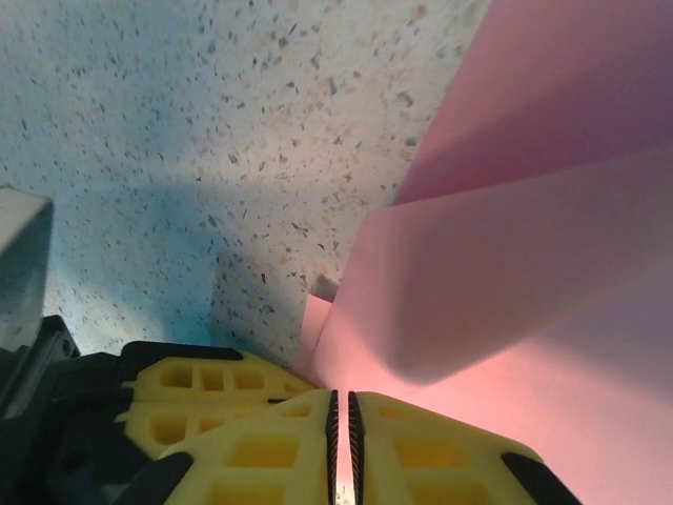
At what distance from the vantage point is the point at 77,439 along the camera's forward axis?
0.11 meters

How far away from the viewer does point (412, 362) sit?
4.86 inches

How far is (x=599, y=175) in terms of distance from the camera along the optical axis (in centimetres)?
8.6

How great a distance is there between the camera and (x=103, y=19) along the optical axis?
15.5 centimetres

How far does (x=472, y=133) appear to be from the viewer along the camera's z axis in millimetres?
97

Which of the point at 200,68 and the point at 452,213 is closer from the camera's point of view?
the point at 452,213

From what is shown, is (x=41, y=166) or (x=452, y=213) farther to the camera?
(x=41, y=166)

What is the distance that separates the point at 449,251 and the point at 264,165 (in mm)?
65

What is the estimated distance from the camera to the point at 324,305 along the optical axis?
135mm

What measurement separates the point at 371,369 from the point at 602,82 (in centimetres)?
9.7

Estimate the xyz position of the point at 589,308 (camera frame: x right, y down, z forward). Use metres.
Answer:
(0.058, 0.012, 0.095)

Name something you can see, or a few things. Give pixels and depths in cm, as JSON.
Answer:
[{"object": "paper", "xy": [505, 263], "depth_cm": 10.1}]

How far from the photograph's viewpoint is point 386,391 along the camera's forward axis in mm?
132

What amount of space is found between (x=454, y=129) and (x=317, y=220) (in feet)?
0.16

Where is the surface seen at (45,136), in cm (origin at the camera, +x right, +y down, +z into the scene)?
(-14.3, -5.9, 20.0)

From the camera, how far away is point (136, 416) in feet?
0.38

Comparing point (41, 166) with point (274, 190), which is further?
point (41, 166)
